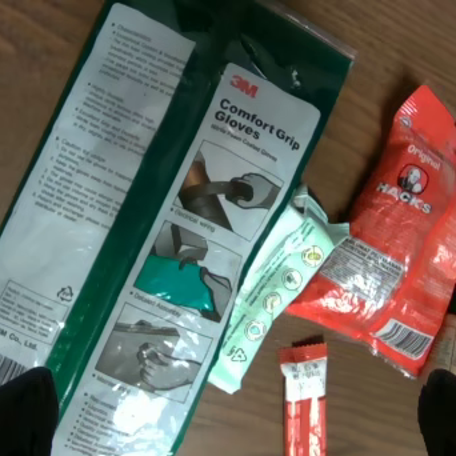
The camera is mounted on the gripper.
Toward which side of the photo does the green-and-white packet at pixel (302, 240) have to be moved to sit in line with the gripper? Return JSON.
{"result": "left"}
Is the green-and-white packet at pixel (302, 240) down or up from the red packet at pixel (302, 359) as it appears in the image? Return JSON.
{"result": "up"}
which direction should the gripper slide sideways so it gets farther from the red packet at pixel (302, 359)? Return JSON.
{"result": "left"}
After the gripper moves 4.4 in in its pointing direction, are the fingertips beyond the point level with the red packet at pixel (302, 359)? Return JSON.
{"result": false}
